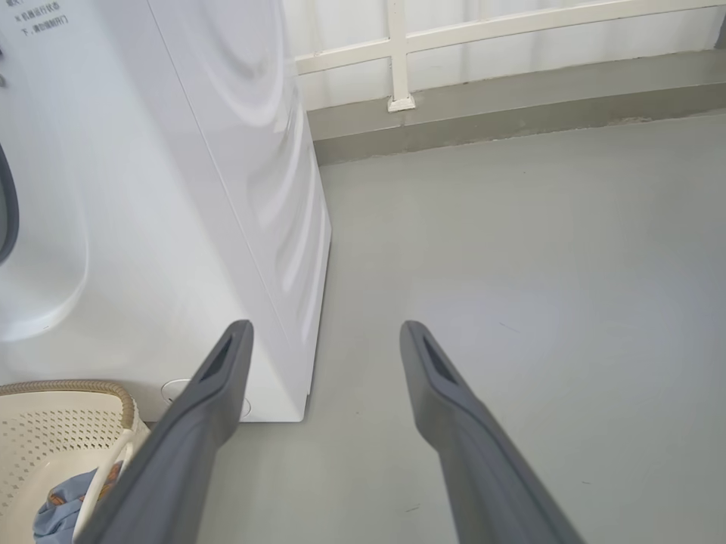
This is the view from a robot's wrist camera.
distance to the spot at (643, 282) minus distance to the spot at (268, 499) ... 16 cm.
the spot at (507, 341) depth ... 51 cm.
depth reading for the spot at (280, 81) ... 43 cm.
closest to lens, the spot at (216, 205) or the spot at (724, 419) ... The spot at (216, 205).
